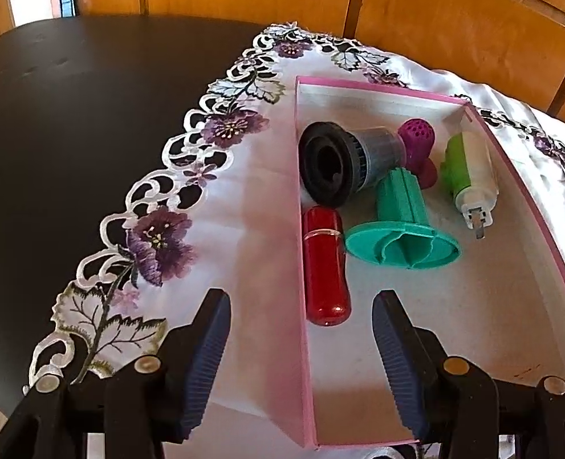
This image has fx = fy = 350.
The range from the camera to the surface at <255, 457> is 5.8 inches.
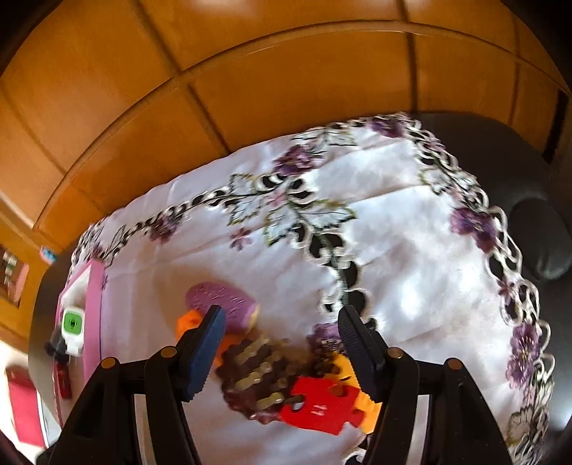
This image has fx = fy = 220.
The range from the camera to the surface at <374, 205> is 8.0 inches.
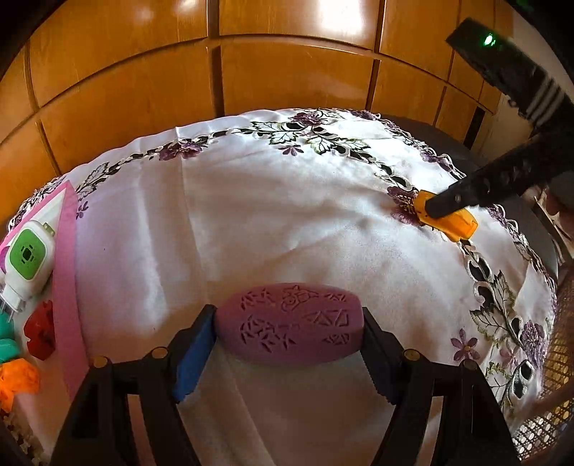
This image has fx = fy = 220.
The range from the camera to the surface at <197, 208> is 6.8 inches.
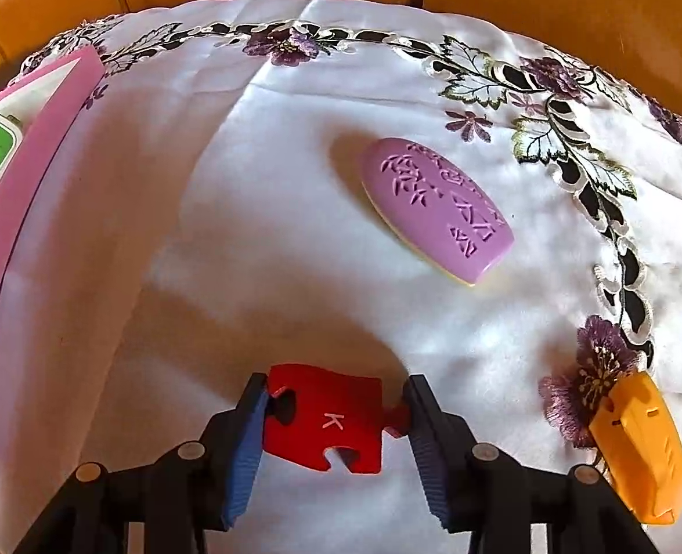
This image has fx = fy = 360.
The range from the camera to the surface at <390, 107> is 7.3 inches.
